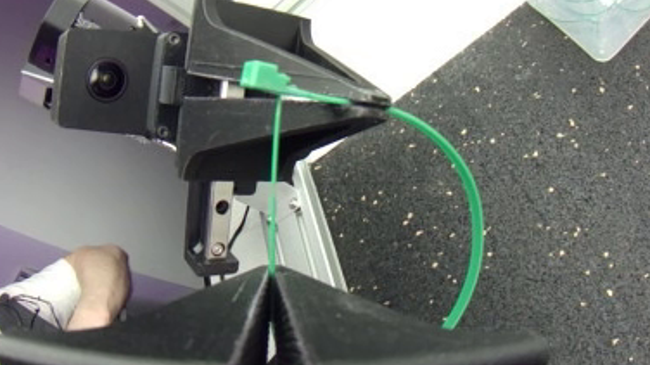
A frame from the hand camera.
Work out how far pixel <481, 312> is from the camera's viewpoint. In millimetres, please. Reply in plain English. The z-distance from the camera to pixel <481, 312> is 324 millimetres.
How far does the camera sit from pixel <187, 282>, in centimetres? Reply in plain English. In this image, the depth of pixel <187, 282> is roughly 170.0 centimetres.
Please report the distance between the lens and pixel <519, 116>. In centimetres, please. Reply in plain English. In camera coordinates, pixel <519, 116> has a depth of 36.7 centimetres.
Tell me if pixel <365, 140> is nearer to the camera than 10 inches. no
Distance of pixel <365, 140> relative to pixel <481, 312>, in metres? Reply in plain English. Pixel <481, 312> and pixel <365, 140> sit about 0.251 metres from each other.
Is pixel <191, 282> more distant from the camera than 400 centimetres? no
